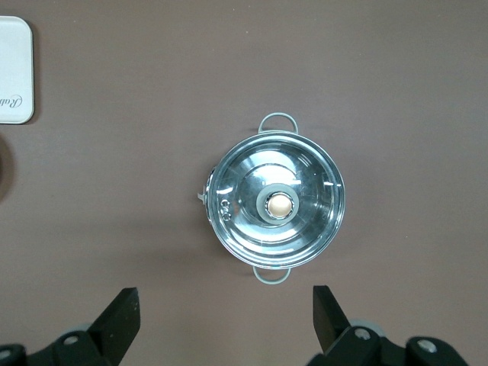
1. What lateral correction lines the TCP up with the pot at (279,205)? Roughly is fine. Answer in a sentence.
To line the gripper up with the pot at (279,205), it needs to move 7 cm right.
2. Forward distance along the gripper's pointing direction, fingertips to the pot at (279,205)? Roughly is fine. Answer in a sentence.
To be level with the pot at (279,205), the gripper must still advance 31 cm.
